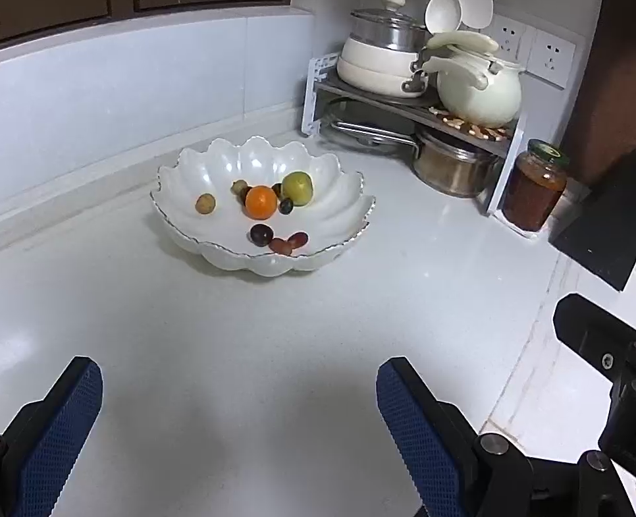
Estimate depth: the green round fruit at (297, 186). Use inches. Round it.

22

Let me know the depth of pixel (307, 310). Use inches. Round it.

18

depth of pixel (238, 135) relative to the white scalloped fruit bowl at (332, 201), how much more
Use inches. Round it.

5

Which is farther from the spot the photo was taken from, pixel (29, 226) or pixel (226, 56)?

pixel (226, 56)

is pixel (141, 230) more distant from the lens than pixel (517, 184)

nope

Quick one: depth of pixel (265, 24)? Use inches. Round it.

25

